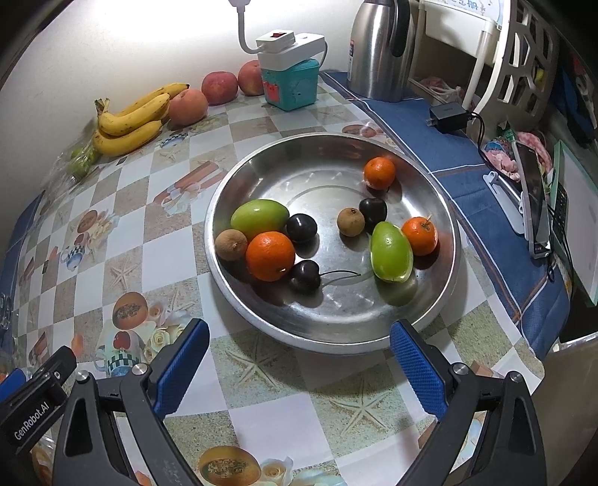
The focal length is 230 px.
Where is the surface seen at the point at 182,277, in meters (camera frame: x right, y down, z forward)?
(-0.109, 0.020, 0.197)

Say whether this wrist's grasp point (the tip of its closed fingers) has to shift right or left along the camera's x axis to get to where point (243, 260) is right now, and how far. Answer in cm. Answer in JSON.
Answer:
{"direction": "left", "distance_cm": 4.8}

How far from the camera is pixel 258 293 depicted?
182 millimetres

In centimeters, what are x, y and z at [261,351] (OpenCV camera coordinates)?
(-2.9, 7.4, 16.7)

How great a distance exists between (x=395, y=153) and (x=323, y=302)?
18.1 centimetres

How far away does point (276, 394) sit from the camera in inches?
5.96

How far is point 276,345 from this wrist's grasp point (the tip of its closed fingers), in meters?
0.06

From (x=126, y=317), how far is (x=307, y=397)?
0.617ft

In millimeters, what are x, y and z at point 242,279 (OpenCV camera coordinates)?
(-44, 18, 181)

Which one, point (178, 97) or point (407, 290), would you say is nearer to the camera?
point (407, 290)

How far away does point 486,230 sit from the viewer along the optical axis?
21.1cm

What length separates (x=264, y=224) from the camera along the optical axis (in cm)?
18.5

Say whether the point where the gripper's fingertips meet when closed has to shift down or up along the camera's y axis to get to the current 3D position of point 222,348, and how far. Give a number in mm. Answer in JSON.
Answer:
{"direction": "down", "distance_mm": 37}

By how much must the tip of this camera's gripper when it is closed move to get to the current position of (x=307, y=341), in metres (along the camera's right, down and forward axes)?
(0.005, 0.018, 0.011)

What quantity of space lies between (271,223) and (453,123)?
1.223ft

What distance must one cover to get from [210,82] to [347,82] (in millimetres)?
274

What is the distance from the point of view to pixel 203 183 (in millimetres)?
250

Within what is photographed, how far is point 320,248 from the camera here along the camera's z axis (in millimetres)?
207

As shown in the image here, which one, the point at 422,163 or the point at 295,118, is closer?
the point at 422,163

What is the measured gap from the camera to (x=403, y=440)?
0.12m

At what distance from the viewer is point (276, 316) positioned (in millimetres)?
164

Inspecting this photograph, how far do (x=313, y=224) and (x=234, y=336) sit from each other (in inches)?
4.57

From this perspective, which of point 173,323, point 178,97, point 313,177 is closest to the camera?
point 173,323

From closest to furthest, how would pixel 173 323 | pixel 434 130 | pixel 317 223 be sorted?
pixel 173 323
pixel 317 223
pixel 434 130

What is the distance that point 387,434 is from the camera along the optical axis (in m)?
0.13

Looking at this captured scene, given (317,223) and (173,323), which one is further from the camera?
(317,223)

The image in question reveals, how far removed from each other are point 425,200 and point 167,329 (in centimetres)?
28.1
